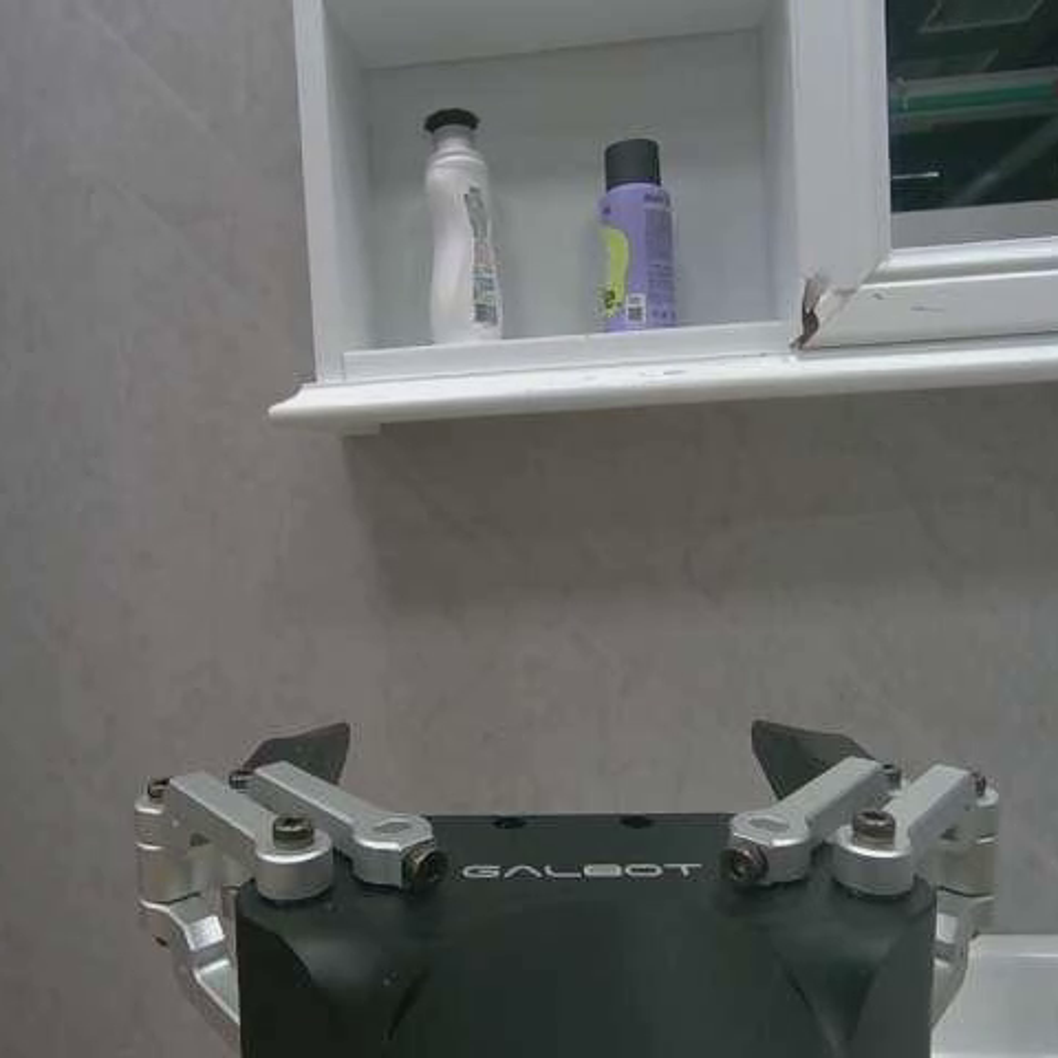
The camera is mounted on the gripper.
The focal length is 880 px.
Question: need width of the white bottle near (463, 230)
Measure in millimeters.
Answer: approx. 28 millimeters

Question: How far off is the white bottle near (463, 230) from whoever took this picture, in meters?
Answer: approx. 0.395 meters

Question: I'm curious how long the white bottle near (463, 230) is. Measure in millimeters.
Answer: approx. 112 millimeters

